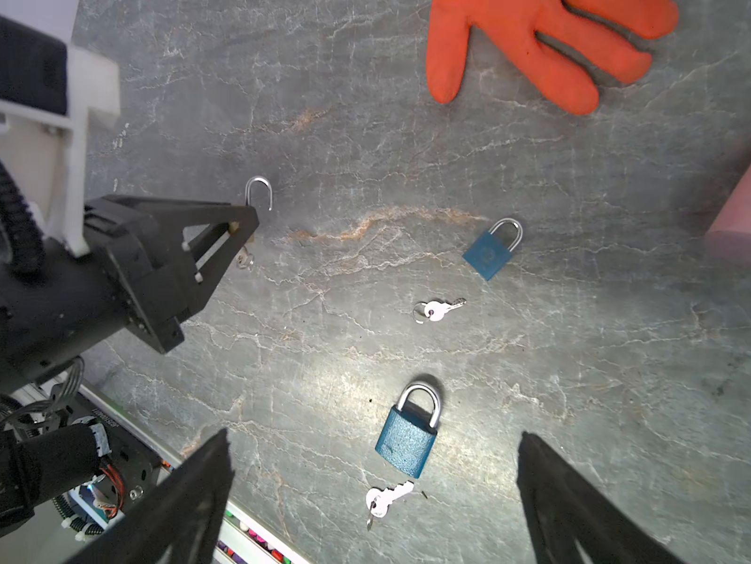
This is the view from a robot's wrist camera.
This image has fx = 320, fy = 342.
If a portrait-mode effect kept the foreground crisp and blurred the background, which of the pink handle or the small key located at (435, 308) would end up blurrier? -> the small key
Would pushing the small key located at (435, 308) away from the pink handle send it rightward in this image? -> no
If the gripper is at the image centre, which way, right or left, must it move in the image to reach the orange glove? -> right
If this photo were flipped horizontally, left to right, would the pink handle be on the left or right side of the small key located at (435, 308)? -> left
Of the two upright gridlines in a rule-of-thirds overlay, which one, left or right, is more distant from the orange glove? -> left
For a time-of-flight sensor at the lens, would the pink handle or the small key located at (435, 308) return its echo later? Answer the pink handle or the small key located at (435, 308). -> the small key
